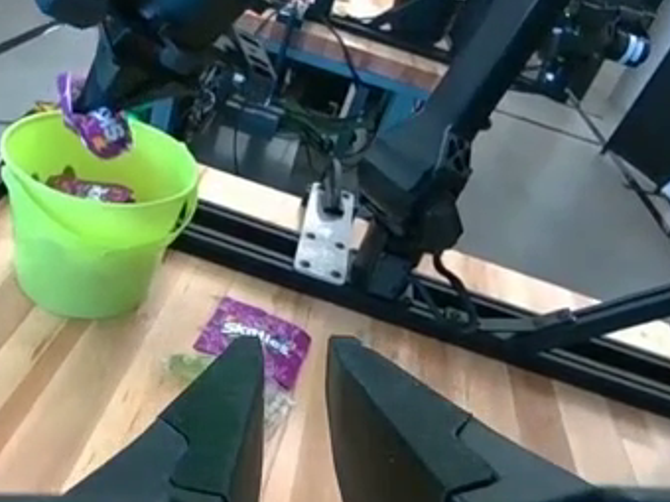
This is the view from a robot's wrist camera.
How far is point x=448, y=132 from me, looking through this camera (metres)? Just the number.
0.537
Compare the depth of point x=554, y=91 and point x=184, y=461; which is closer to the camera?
point x=184, y=461
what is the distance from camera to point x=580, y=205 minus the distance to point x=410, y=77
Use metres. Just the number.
2.219
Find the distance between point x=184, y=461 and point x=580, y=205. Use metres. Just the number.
3.969
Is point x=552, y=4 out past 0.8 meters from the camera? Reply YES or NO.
NO
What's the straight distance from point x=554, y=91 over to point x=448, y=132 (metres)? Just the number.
1.300
